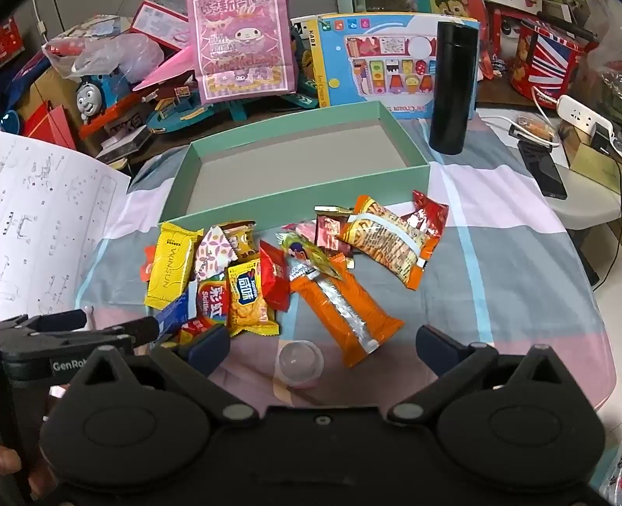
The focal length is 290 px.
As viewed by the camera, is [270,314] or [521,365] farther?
[270,314]

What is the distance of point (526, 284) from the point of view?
281mm

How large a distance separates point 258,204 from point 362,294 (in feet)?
0.568

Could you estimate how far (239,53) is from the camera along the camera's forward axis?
0.445 metres

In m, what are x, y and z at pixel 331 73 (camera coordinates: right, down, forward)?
(0.019, -0.355, 0.482)

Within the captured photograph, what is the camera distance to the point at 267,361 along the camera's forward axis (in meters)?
0.283

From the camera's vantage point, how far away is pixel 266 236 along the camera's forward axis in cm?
38.9

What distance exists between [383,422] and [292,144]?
1.784ft

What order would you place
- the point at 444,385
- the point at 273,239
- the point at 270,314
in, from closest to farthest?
1. the point at 444,385
2. the point at 270,314
3. the point at 273,239

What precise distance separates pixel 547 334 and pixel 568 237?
171 millimetres

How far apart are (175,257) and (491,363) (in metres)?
0.354

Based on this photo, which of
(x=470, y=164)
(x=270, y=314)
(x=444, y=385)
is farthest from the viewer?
(x=470, y=164)

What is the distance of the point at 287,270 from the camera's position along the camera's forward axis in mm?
326

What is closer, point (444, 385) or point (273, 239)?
point (444, 385)

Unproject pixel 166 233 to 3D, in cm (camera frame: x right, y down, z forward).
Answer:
(-20.2, -3.0, 33.9)

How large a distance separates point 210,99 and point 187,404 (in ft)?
2.111

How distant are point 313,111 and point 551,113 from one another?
0.687 m

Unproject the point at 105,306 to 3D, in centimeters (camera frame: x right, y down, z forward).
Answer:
(-34.2, 7.9, 36.0)

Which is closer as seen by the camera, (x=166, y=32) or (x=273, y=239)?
(x=273, y=239)

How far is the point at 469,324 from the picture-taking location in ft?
0.887

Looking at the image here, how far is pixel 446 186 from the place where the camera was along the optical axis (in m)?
0.394

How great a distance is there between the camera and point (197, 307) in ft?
0.975

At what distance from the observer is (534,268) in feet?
0.953
